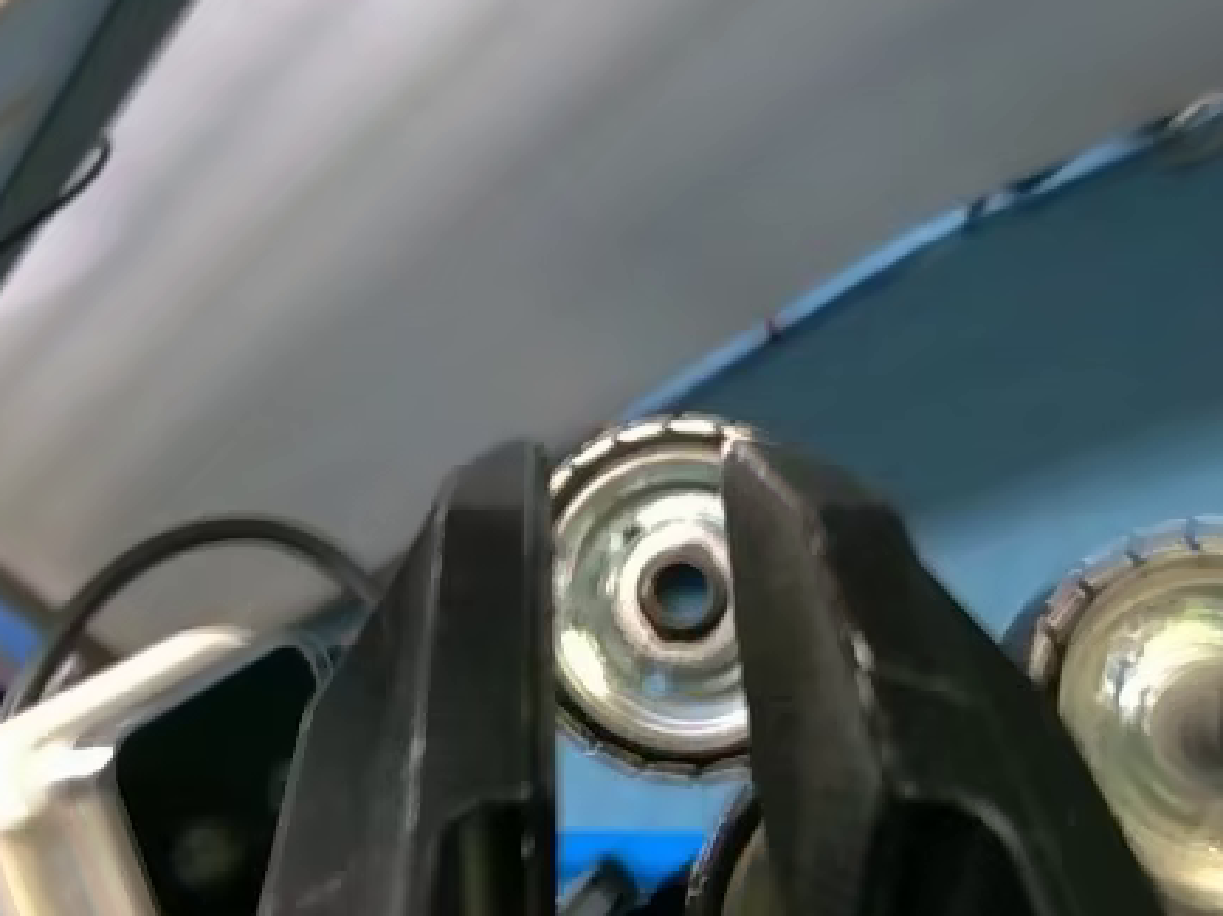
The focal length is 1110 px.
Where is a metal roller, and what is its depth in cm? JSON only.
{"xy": [643, 593], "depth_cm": 10.9}
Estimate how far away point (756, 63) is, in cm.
61.4
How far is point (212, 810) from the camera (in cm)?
13.8
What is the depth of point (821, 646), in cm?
7.1
